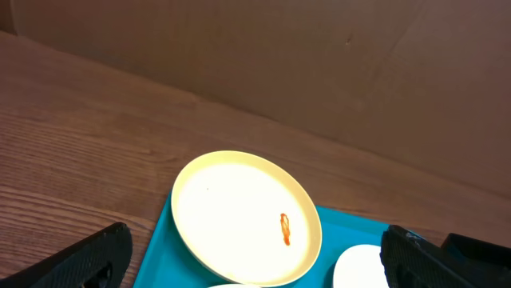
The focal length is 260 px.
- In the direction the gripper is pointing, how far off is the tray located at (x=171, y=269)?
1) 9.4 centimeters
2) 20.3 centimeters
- 1
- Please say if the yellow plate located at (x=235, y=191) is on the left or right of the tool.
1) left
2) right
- 1
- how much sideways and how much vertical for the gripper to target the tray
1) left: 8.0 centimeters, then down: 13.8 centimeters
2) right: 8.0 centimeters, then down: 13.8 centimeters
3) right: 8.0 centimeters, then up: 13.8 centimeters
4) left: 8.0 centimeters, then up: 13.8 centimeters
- 1
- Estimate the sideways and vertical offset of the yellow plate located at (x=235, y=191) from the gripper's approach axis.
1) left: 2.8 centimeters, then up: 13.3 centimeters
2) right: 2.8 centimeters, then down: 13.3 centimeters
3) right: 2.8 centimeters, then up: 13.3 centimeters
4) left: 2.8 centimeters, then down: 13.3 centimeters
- 4
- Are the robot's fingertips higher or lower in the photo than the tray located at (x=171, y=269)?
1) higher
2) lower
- 1
